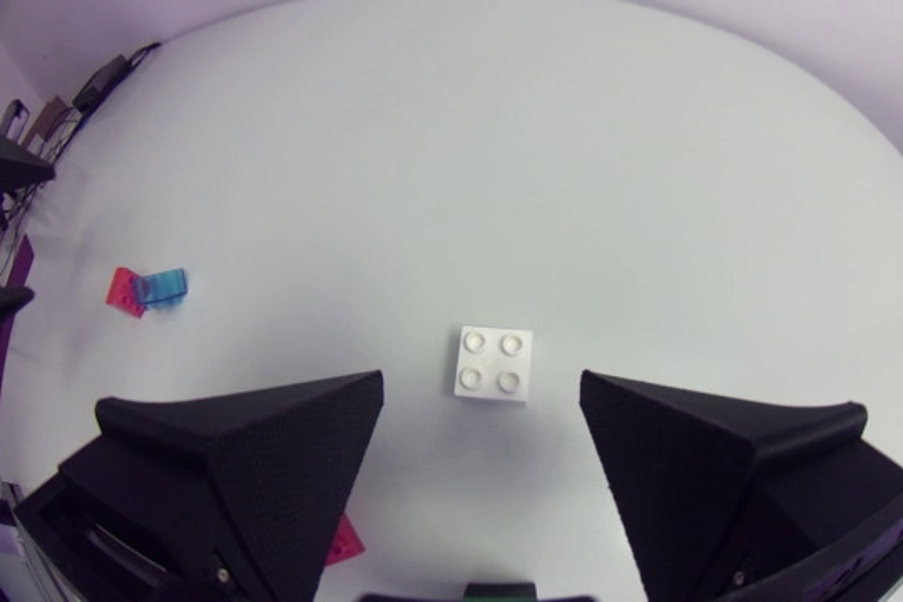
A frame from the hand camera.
I need the width of the single white brick at (494, 363). (in millimeters) Tell me briefly. Answer: The single white brick at (494, 363) is approximately 32 millimeters in width.
Could you estimate how far the single white brick at (494, 363) is from the camera? (in millimeters) Tell me briefly. Answer: The single white brick at (494, 363) is at a depth of 162 millimeters.
